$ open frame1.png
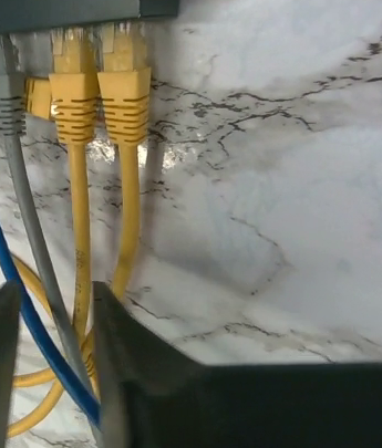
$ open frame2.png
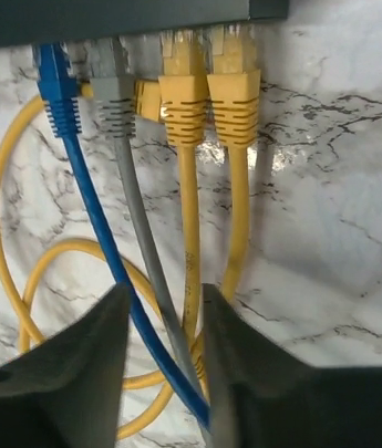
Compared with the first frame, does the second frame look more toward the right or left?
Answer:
Left.
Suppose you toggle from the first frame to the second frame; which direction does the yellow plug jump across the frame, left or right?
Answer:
Right.
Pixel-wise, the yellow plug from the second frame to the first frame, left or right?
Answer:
Left.
